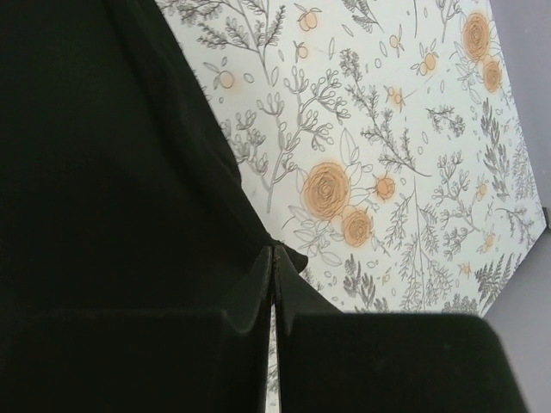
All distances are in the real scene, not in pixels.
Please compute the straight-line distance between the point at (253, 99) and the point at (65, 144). Measured in 3D, the distance from the point at (253, 99) to the point at (65, 144) is 10.1 centimetres.
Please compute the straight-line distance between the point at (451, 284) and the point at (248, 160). Measured in 3D, the distance from the point at (451, 284) to the point at (248, 160) is 24.3 centimetres.
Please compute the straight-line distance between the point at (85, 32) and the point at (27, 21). Measured in 3D, the distance from the point at (85, 32) to the point at (27, 21) is 2.2 centimetres.
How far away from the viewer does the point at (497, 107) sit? The camera's distance to the point at (497, 107) comes out to 32.0 centimetres.
